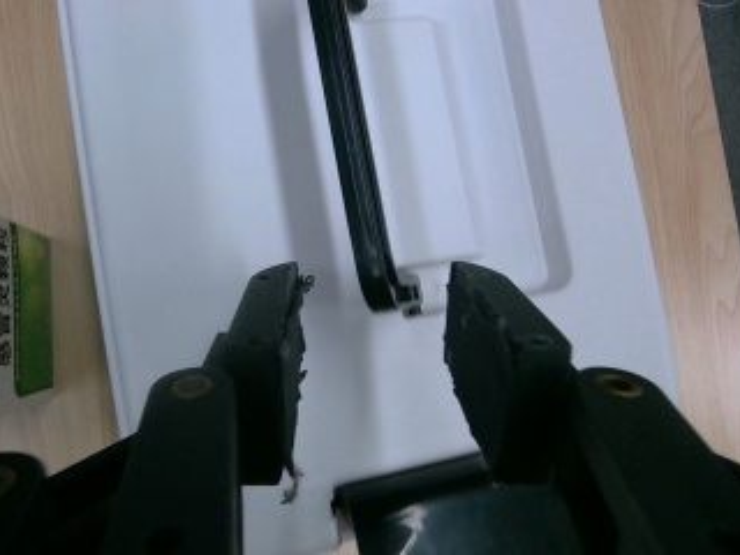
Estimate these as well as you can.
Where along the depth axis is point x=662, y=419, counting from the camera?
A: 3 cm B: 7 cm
B
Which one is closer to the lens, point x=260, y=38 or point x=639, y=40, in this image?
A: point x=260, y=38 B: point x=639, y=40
A
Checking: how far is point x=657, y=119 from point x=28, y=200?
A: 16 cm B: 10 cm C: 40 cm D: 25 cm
C
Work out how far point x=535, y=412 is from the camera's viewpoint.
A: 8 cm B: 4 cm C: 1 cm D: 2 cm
A
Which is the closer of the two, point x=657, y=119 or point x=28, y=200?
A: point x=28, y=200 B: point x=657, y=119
A
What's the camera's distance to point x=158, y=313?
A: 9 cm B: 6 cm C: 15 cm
C
